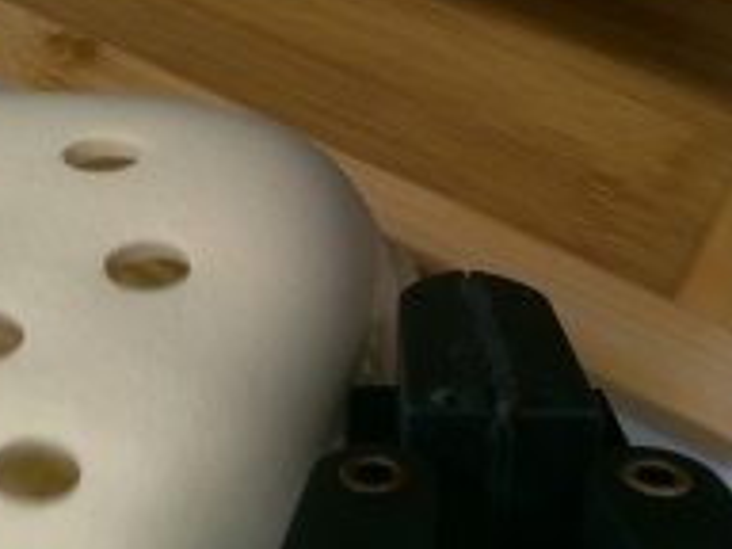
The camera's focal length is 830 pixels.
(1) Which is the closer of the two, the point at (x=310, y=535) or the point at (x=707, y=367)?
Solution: The point at (x=310, y=535)
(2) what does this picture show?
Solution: a close-up from a robot's wrist of a black gripper next to a smooth, off-white object with round holes, with wooden surfaces behind them.
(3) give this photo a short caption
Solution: black gripper beside a white holed object
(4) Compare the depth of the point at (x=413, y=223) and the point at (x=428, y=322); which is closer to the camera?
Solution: The point at (x=428, y=322)
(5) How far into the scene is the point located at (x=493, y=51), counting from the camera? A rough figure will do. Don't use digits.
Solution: One hundred eighty-five millimetres
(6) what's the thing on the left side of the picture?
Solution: a rounded off-white object with holes, maybe a clog-style shoe
